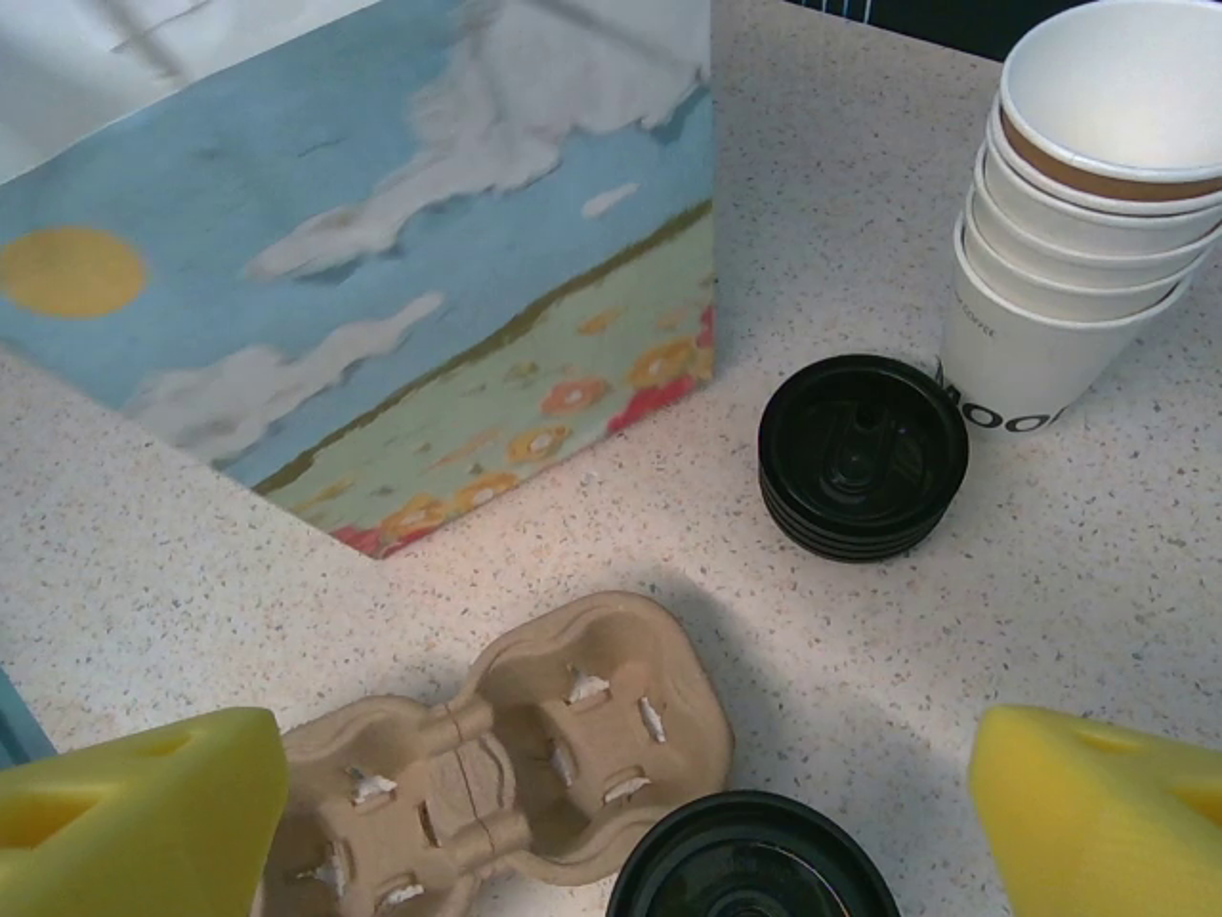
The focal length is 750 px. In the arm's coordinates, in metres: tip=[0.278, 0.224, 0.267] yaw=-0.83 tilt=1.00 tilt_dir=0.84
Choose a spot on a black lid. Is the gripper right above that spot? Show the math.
Black lid: at (736, 854)
Spot straight below the gripper: (697, 840)
Offset right in the picture ≈ 0.011 m
Offset up in the picture ≈ -0.004 m
Picture right, in the arm's axes = (cos(yaw), sin(yaw)) = (cos(-0.83), sin(-0.83)) = (0.675, -0.738)
Picture up, in the arm's axes = (-sin(yaw), cos(yaw)) = (0.738, 0.675)
Move = offset right × picture right + offset up × picture up = 0.011 × (0.675, -0.738) + (-0.004) × (0.738, 0.675) = (0.004, -0.011) m
Goal = tip + move = (0.278, 0.224) + (0.004, -0.011) = (0.282, 0.213) m
Distance to move = √(0.004² + (-0.011)²) = 0.012 m
Lined up (within 0.02 m)? 0.012 < 0.02, so yes
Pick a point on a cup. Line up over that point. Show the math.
Cup: at (1016, 363)
Spot straight below the gripper: (697, 840)
Offset right in the picture ≈ 0.144 m
Offset up in the picture ≈ 0.181 m
Picture right, in the arm's axes = (cos(yaw), sin(yaw)) = (cos(-0.83), sin(-0.83)) = (0.675, -0.738)
Picture up, in the arm's axes = (-sin(yaw), cos(yaw)) = (0.738, 0.675)
Move = offset right × picture right + offset up × picture up = 0.144 × (0.675, -0.738) + 0.181 × (0.738, 0.675) = (0.231, 0.016) m
Goal = tip + move = (0.278, 0.224) + (0.231, 0.016) = (0.509, 0.240) m
Distance to move = √(0.231² + 0.016²) = 0.232 m
Lined up to begin with (within 0.02 m)? 0.232 ≥ 0.02, so no
